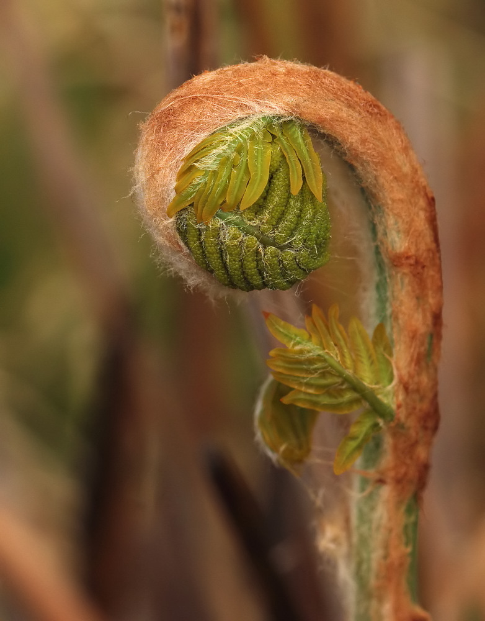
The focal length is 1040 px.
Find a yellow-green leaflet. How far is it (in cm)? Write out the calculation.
Pixel: (335, 374)
Edges: (269, 313), (378, 431)
Apparent size = √((378 − 269)² + (431 − 313)²) = 161 px
Physical size ≈ 2.0 cm
Distance = focal length × physical size ÷ apparent size = 1040 × 2.0 ÷ 161 = 12.9 cm
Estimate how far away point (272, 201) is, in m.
0.119
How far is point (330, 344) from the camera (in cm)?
12.9
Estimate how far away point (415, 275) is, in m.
0.133
